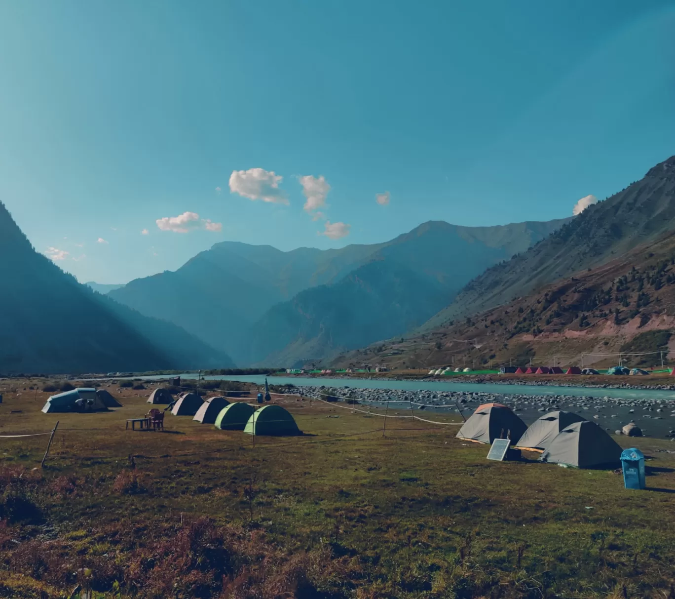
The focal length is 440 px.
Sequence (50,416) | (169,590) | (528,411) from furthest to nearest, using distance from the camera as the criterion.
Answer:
(528,411) → (50,416) → (169,590)

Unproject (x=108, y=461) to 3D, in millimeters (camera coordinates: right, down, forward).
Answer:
(-9194, 6506, 17594)

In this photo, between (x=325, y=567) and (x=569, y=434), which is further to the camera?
(x=569, y=434)

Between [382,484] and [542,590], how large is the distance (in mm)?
7036

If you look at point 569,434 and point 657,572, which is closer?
point 657,572

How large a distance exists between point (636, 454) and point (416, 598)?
427 inches

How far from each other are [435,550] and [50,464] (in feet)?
48.1

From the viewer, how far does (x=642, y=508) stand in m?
12.4

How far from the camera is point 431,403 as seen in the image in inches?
2212

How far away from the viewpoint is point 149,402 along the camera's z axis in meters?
45.9

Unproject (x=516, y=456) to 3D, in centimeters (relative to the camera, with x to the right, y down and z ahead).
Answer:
(789, 690, 1930)

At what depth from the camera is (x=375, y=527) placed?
10969 mm

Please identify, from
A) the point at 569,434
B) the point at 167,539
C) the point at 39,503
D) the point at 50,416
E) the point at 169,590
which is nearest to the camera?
the point at 169,590

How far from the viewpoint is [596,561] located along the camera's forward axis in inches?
361

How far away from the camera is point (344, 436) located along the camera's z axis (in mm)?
25875

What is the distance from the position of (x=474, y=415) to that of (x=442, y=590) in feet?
60.3

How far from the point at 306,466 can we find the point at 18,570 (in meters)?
10.3

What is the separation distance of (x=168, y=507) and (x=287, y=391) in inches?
2433

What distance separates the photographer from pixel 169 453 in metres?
19.6

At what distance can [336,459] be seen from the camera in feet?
61.9

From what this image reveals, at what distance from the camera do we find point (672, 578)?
334 inches

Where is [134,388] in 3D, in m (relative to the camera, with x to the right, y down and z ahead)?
(-33.58, 14.73, 72.56)
